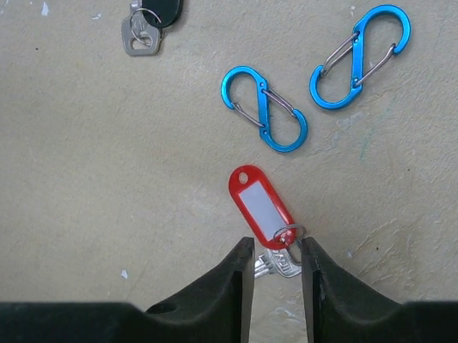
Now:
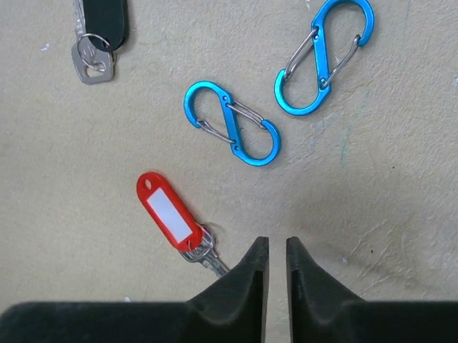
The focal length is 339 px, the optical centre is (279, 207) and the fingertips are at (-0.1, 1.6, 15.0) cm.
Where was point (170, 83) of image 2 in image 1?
[211, 65]
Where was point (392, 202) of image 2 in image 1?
[403, 203]
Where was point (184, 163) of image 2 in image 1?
[209, 142]
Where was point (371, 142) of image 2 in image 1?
[391, 144]
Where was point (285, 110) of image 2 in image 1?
[317, 102]
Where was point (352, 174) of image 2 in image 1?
[369, 171]
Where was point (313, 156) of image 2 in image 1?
[335, 150]
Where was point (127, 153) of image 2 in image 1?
[155, 125]
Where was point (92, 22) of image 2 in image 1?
out of view
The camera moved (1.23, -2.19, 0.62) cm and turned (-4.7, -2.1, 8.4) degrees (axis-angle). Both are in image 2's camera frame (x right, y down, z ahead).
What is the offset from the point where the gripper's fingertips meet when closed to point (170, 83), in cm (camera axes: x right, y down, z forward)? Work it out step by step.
Same point in image 1: (211, 65)
Lens distortion: small
Without the rotation = (211, 65) rotated by (4.7, 2.1, -8.4) degrees = (199, 44)
Disparity in y = 44 - 83 = -39 px
Pixels from centre = 44 - 207 = -163 px
Depth = (focal length * move down - pixels from centre * move ahead) / disparity = (339 * (-2.19) - (-163) * 0.62) / (-39) = (-742.41 - (-101.06)) / (-39) = -641.35 / (-39) = 16.4 cm
Right of the camera = (x - centre x) * depth / focal length = (170 - 279) * 16.4 / 339 = -5.3 cm
Down from the camera = (y - centre y) * depth / focal length = (83 - 207) * 16.4 / 339 = -6.0 cm
From the fingertips = (right, down, depth) - fingertips = (-5.3, -6.0, 16.4) - (-0.1, 1.6, 15.0) = (-5.2, -7.6, 1.4) cm
Between the fingers? no
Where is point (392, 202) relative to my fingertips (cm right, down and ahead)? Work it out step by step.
Same point in image 1: (403, 203)
Lens distortion: small
Without the rotation = (403, 203) rotated by (4.7, 2.1, -8.4) degrees = (414, 156)
Disparity in y = 156 - 202 = -46 px
Pixels from centre = 156 - 207 = -51 px
Depth = (focal length * move down - pixels from centre * move ahead) / disparity = (339 * (-2.19) - (-51) * 0.62) / (-46) = (-742.41 - (-31.62)) / (-46) = -710.79 / (-46) = 15.5 cm
Right of the camera = (x - centre x) * depth / focal length = (392 - 279) * 15.5 / 339 = 5.2 cm
Down from the camera = (y - centre y) * depth / focal length = (202 - 207) * 15.5 / 339 = -0.2 cm
From the fingertips = (right, down, depth) - fingertips = (5.2, -0.2, 15.5) - (-0.1, 1.6, 15.0) = (5.3, -1.8, 0.5) cm
Between the fingers? no
